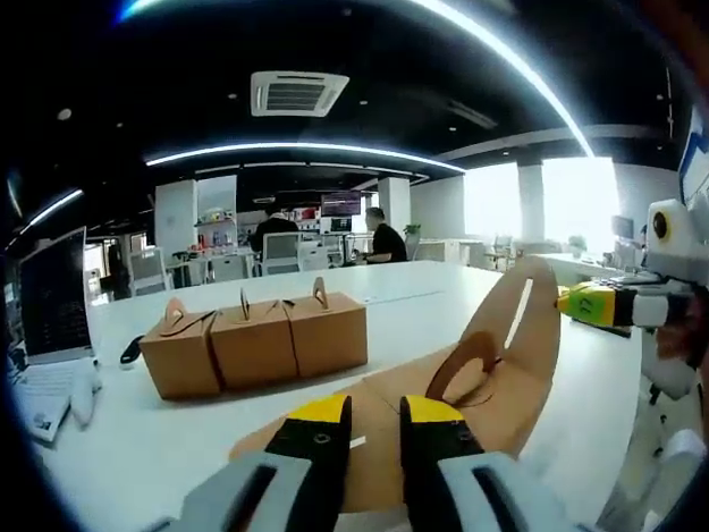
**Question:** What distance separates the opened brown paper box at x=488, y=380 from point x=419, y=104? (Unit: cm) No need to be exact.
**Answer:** About 363cm.

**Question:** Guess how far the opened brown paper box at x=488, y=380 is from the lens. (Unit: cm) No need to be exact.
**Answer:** About 12cm.

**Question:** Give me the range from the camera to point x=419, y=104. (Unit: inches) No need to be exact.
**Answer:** About 108in.

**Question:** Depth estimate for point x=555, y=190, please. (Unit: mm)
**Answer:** About 3054mm.

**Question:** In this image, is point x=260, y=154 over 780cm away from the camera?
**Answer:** No.

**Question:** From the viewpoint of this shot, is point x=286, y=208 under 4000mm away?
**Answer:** No.

